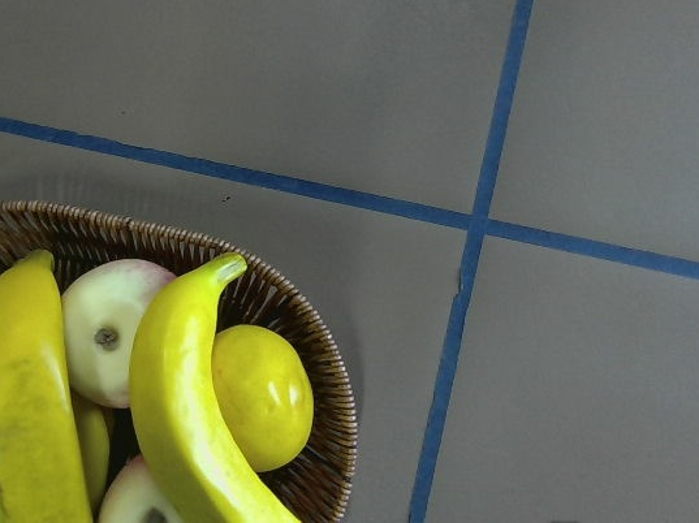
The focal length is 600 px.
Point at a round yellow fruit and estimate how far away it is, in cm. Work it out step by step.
Pixel: (262, 380)
Edges: (241, 325), (287, 462)
Size in the image = sqrt((287 - 241)^2 + (462 - 325)^2) = 145 px
Physical size: about 7.4 cm
Depth = focal length * physical size / size in the image = 600 * 7.4 / 145 = 30.6 cm
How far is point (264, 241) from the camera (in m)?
0.39
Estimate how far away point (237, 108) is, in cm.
39.2
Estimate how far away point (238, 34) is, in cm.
39.5
